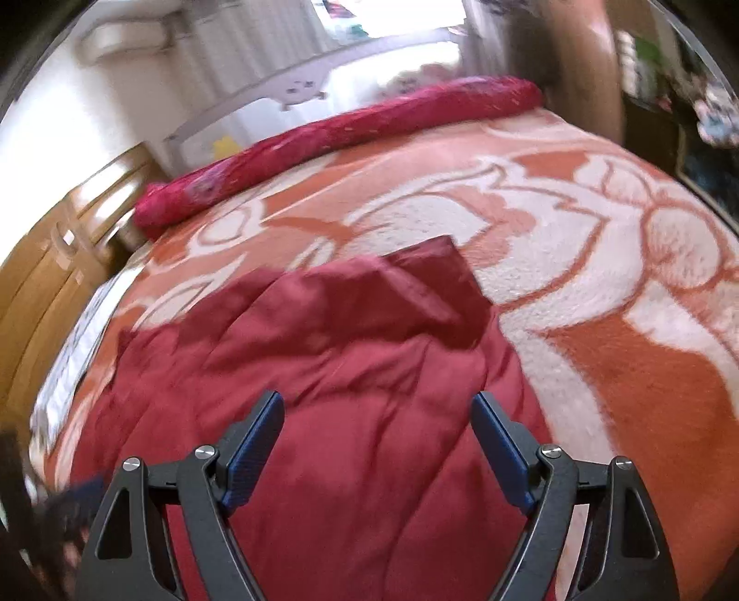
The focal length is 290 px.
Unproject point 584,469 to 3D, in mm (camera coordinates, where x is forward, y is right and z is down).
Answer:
(60, 65, 47)

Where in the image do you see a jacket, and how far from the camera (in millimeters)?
[324,370], 156 millimeters

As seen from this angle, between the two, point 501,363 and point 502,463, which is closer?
point 502,463

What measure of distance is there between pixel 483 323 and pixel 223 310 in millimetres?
198

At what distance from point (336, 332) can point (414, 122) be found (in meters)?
0.904

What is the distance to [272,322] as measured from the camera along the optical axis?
183mm

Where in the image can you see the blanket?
(624, 370)

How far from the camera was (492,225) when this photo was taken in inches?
13.83

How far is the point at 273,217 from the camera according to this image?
1.973ft

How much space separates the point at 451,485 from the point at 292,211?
602 millimetres

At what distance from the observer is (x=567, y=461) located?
0.204ft

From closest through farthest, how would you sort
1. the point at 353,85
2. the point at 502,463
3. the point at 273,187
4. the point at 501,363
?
the point at 502,463
the point at 501,363
the point at 273,187
the point at 353,85

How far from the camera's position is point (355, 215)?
0.473 meters

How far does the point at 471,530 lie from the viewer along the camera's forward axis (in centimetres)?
9.2

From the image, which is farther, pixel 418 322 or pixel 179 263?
pixel 179 263

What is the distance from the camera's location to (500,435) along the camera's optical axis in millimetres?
83

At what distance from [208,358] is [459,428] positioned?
0.579 ft

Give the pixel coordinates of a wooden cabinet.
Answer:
(56, 259)

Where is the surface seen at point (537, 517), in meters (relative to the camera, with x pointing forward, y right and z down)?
(0.046, 0.038, 0.047)

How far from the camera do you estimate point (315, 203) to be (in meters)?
0.569
